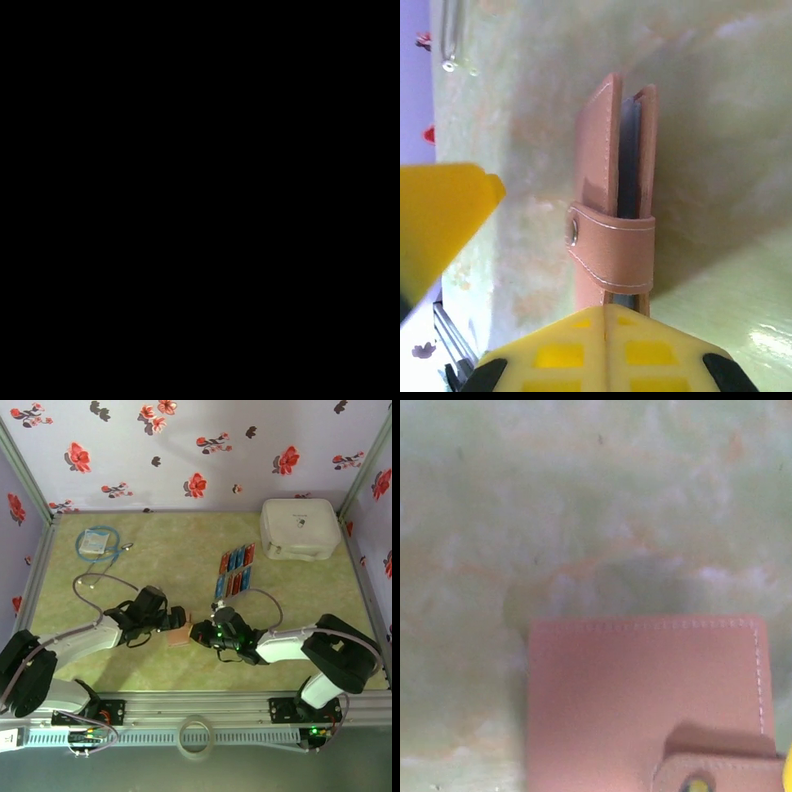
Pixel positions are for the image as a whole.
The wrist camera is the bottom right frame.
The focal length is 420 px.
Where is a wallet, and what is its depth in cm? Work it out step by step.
Pixel: (646, 729)
Endpoints: (526, 738), (774, 735)
Apparent size = √((774 - 526)² + (738 - 735)²) = 248 px
Actual size ≈ 7.4 cm
Depth = focal length × actual size / apparent size = 420 × 7.4 / 248 = 12.5 cm
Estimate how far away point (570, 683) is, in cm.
12.9
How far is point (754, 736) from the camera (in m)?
0.123
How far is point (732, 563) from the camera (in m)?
0.179
